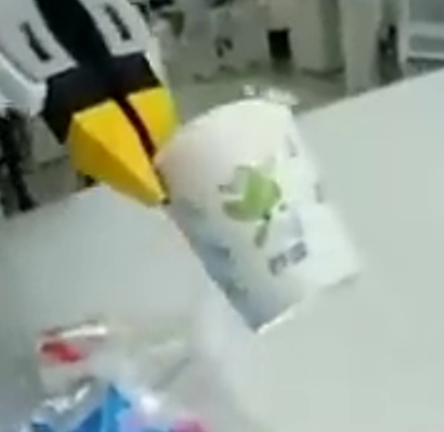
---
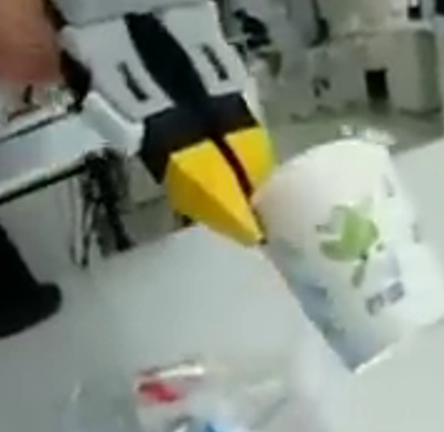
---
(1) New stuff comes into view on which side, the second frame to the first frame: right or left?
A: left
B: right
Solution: B: right
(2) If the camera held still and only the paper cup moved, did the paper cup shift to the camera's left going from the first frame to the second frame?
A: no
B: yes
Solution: A: no
